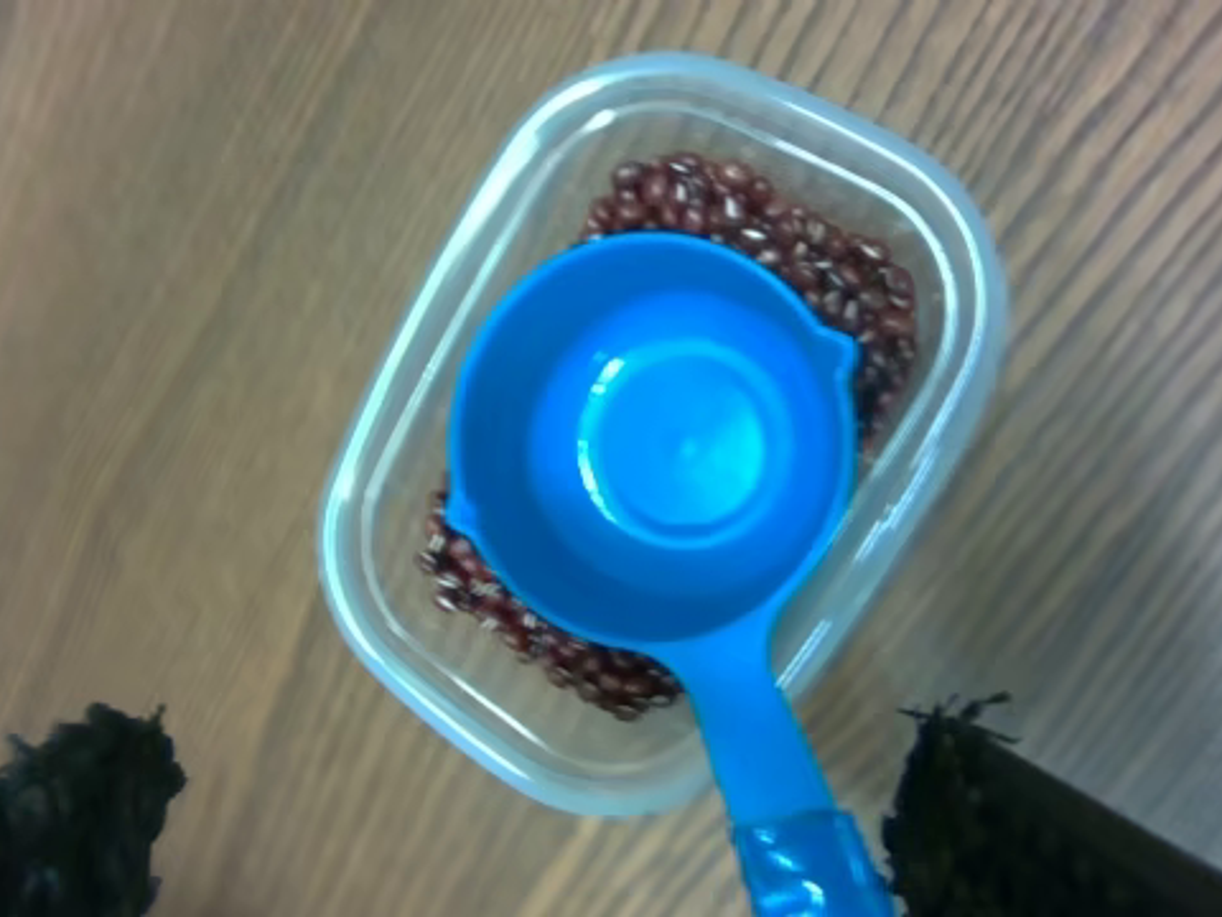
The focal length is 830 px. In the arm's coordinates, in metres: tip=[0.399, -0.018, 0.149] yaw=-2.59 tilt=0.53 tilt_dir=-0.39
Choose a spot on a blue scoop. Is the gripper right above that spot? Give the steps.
Blue scoop: at (660, 472)
Where the gripper would land: (668, 622)
Error right in the image ≈ -0.009 m
Error up in the image ≈ 0.029 m
Image right, in the arm's axes = (cos(yaw), sin(yaw)) = (cos(-2.59), sin(-2.59)) = (-0.852, -0.524)
Image up, in the arm's axes = (-sin(yaw), cos(yaw)) = (0.524, -0.852)
Move = error right × image right + error up × image up = -0.009 × (-0.852, -0.524) + 0.029 × (0.524, -0.852) = (0.023, -0.020) m
New position = tip + move = (0.399, -0.018) + (0.023, -0.020) = (0.422, -0.038) m
Length of the move = √(0.023² + (-0.020)²) = 0.030 m
Lined up (within 0.02 m)? 0.030 ≥ 0.02, so no
